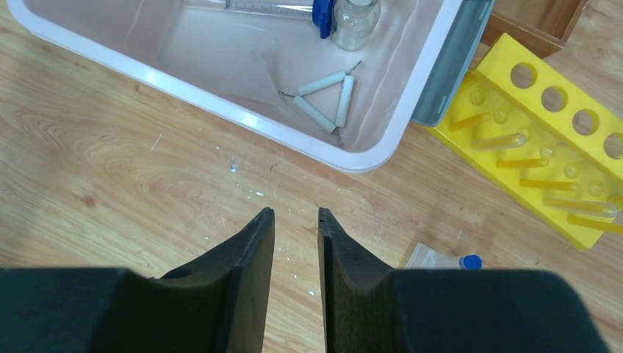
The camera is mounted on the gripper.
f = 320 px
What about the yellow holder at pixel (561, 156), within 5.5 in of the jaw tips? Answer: No.
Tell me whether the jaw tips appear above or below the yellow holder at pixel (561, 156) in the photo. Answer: Below.
